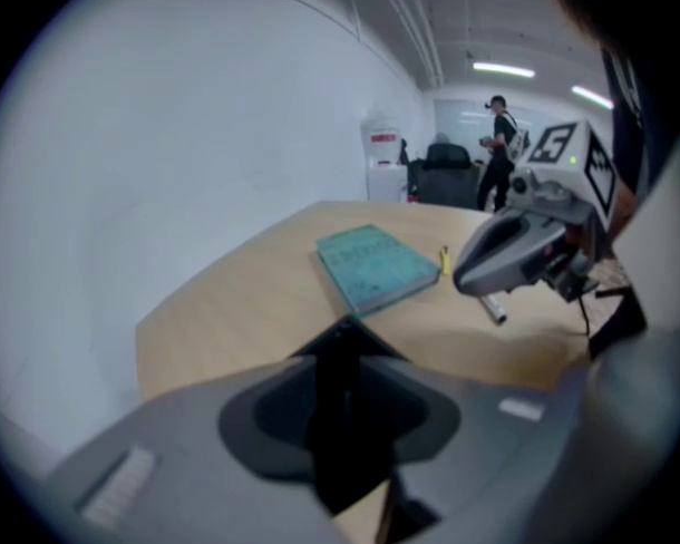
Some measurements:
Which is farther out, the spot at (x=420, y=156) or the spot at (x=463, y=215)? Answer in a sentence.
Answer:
The spot at (x=420, y=156) is more distant.
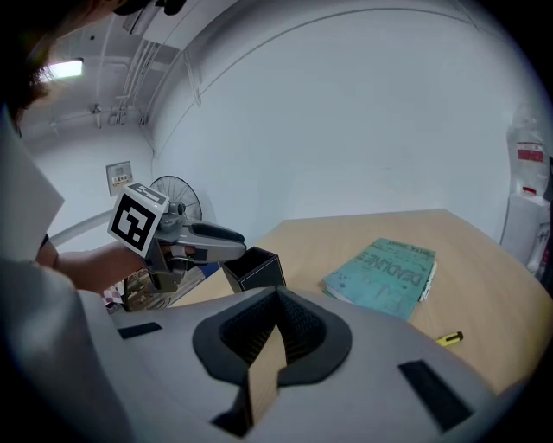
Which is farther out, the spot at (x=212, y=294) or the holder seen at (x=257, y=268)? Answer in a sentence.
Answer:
The spot at (x=212, y=294) is more distant.
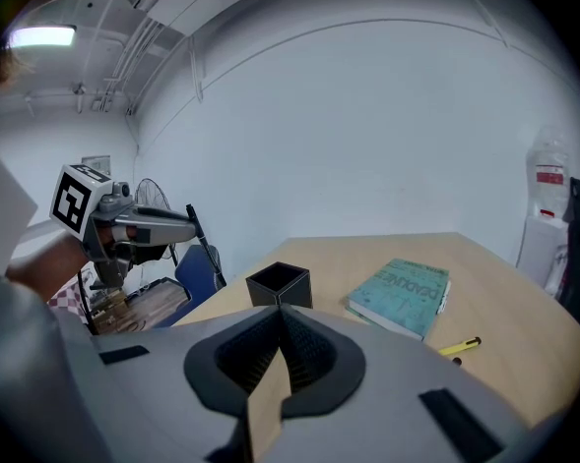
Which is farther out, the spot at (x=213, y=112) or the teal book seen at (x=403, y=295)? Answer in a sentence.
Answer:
The spot at (x=213, y=112) is more distant.
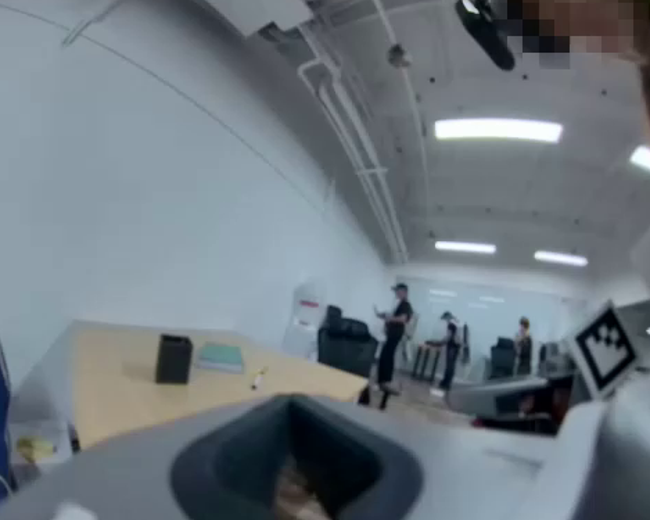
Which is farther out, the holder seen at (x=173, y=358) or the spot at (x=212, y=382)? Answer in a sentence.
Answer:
The spot at (x=212, y=382) is more distant.
